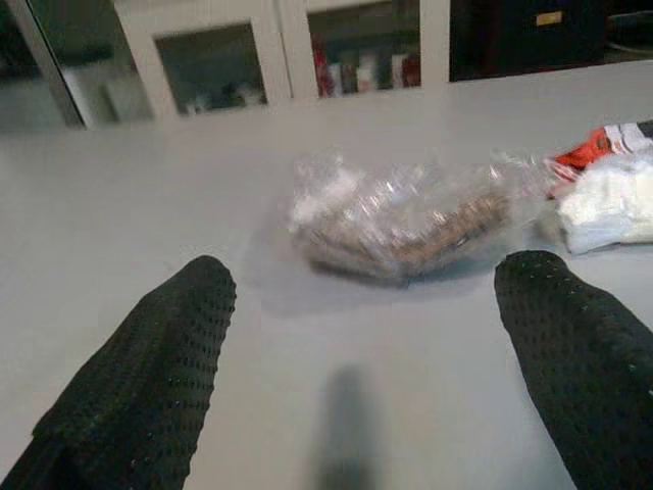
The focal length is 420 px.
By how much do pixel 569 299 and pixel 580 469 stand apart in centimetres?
2.8

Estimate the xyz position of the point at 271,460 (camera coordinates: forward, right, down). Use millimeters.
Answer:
(138, -19, 71)

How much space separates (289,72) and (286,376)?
862mm

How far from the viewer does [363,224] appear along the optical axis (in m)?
0.191

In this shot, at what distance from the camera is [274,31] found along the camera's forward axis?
86.5 cm

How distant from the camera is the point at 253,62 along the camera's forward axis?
3.302 feet

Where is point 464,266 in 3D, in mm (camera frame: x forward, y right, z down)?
(211, 69, 10)

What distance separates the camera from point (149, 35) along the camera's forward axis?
0.878 meters

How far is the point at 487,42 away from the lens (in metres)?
0.901

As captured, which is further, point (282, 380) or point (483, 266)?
point (483, 266)

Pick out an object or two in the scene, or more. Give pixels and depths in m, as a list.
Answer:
- plastic bag (407, 219): 0.191 m

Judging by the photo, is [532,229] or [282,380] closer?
[282,380]

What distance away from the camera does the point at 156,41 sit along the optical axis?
89.2cm

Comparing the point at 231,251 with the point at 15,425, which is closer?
the point at 15,425

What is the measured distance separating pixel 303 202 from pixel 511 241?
11.5cm

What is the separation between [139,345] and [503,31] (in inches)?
40.23

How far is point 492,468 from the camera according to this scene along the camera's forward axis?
0.125 metres

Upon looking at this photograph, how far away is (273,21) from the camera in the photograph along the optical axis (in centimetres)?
85.6
